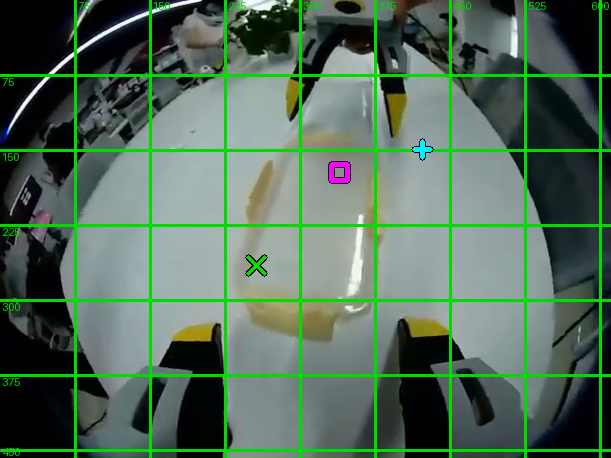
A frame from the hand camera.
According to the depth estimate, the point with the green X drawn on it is 0.161 meters from the camera.
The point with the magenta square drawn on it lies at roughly 0.197 meters from the camera.
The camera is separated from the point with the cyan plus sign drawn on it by 0.200 meters.
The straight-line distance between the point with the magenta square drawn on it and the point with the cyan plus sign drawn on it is 0.110 meters.
